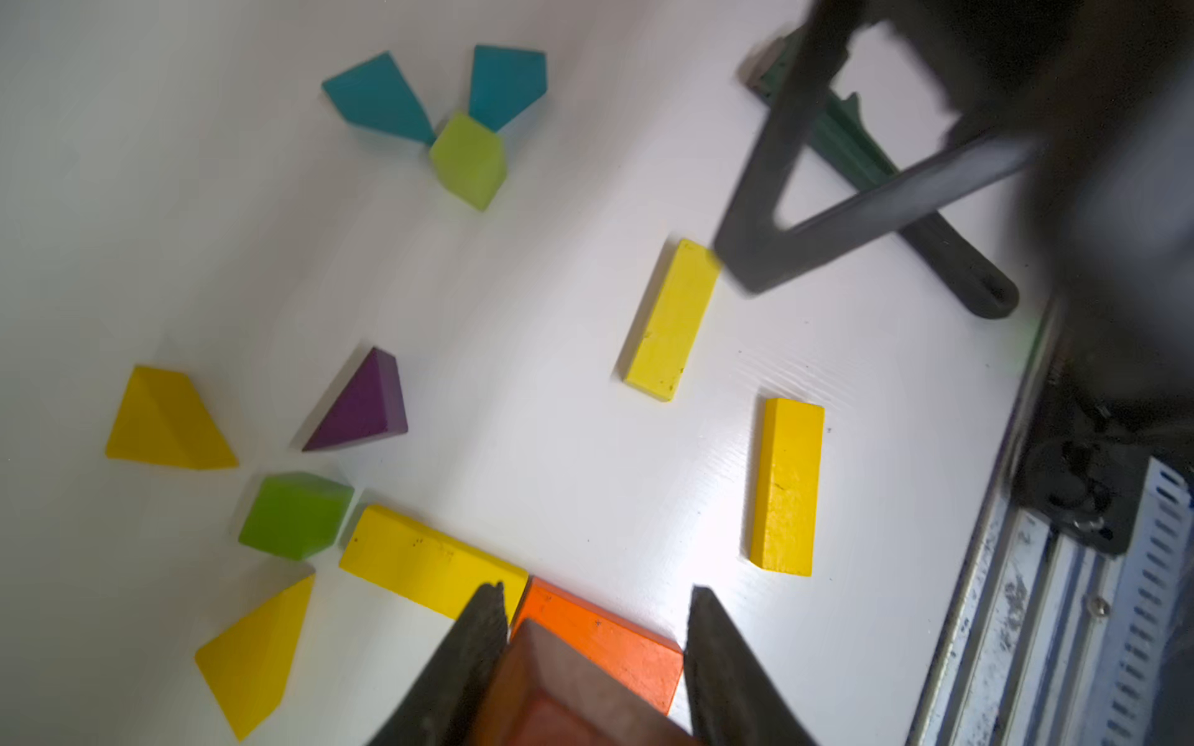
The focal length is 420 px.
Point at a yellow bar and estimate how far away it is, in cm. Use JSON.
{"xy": [793, 423], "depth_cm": 24.0}
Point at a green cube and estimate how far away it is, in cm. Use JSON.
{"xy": [466, 151], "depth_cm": 22.9}
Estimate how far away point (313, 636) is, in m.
0.212
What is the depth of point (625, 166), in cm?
26.5
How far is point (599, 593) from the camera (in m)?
0.229
